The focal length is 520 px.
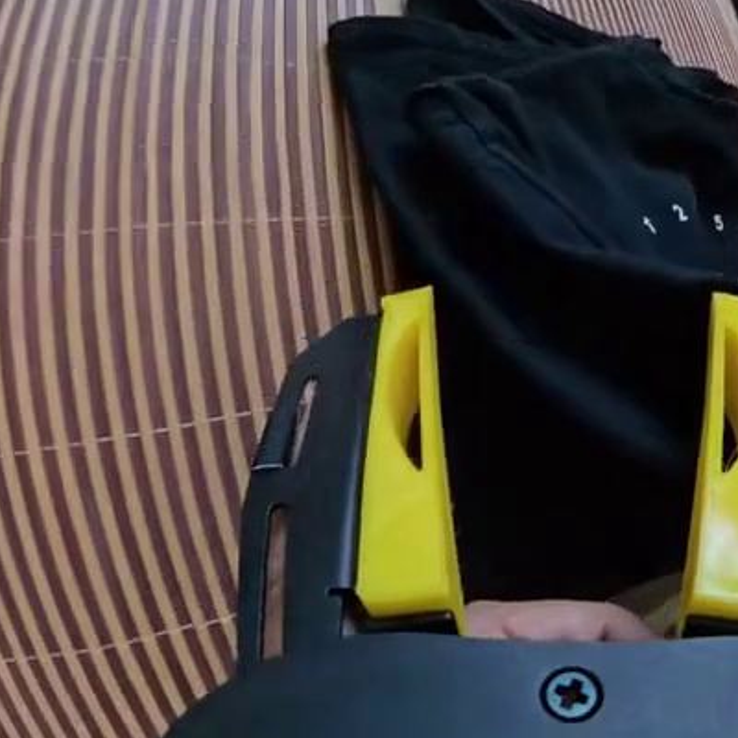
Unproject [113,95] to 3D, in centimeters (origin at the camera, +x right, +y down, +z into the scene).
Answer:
(-10.9, -9.9, 18.2)

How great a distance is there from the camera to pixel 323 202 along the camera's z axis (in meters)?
0.207

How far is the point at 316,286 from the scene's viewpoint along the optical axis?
203 mm

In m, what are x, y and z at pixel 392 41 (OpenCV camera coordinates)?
(0.002, -0.149, 0.213)

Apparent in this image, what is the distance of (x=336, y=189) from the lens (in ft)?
0.687

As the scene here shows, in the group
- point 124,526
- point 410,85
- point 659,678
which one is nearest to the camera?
point 659,678

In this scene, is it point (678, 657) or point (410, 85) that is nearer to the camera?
point (678, 657)

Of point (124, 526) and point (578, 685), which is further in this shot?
point (124, 526)

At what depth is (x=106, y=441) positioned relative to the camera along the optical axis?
0.174 m

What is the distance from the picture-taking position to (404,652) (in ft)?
0.187

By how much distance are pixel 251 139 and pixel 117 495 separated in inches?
5.48

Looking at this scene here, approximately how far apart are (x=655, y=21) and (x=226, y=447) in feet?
1.434

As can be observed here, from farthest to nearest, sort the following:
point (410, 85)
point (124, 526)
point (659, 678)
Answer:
point (410, 85) → point (124, 526) → point (659, 678)

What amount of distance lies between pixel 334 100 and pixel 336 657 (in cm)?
21.4

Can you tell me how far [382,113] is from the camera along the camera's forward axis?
0.679 ft

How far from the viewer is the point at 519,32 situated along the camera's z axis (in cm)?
23.8

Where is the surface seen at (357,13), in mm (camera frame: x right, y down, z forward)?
(-17, -168, 220)

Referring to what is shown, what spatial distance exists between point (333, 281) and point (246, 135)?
68mm

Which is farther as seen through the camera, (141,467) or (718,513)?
(141,467)

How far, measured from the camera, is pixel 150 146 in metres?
0.186

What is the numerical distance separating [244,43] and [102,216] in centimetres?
9.4

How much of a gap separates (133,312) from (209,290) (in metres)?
0.028

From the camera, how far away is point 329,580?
0.244ft
